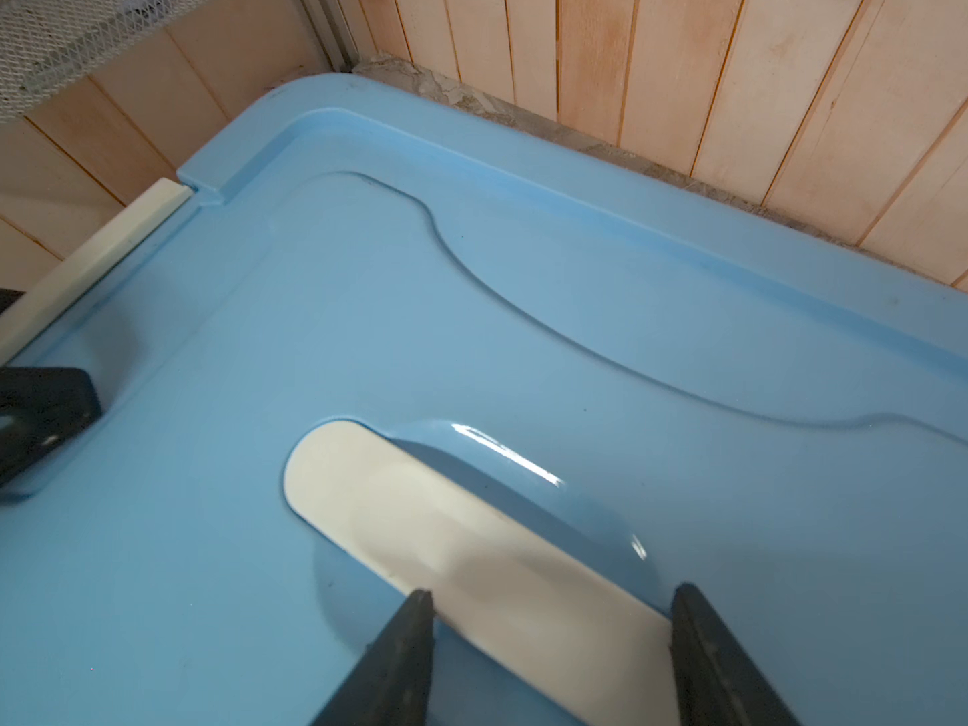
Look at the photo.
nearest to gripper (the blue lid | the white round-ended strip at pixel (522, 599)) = The white round-ended strip
